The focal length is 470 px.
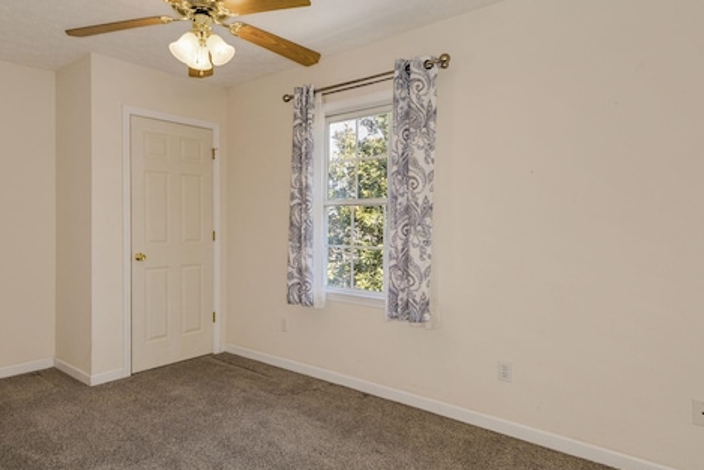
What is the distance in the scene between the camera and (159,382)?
141 inches

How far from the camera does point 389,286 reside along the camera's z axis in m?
3.17

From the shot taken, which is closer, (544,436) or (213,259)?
(544,436)

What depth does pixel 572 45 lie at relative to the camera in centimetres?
263

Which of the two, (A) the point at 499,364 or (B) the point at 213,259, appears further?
(B) the point at 213,259

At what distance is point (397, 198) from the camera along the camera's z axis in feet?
10.2

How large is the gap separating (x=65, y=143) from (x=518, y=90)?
11.3ft

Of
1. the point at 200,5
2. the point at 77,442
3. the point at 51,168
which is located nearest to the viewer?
the point at 200,5

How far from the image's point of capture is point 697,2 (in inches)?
90.9

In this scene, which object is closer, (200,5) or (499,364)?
(200,5)

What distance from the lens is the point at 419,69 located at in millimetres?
3009

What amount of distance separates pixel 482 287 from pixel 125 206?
273 centimetres

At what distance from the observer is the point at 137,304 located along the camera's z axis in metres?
3.76

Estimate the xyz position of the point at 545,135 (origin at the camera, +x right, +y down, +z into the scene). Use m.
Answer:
(1.07, -0.56, 2.73)

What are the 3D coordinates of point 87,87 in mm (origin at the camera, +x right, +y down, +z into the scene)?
(-2042, -1135, 3421)

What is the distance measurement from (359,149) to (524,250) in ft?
4.65

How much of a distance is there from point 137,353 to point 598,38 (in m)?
3.83

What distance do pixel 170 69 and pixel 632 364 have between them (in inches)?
148

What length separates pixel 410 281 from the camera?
3071mm

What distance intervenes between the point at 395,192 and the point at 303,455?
164cm

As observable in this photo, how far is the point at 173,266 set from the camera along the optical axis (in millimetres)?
4026

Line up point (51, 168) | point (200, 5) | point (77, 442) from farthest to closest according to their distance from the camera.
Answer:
point (51, 168)
point (77, 442)
point (200, 5)

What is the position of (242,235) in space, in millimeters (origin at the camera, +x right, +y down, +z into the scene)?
(-1027, -3, 4319)
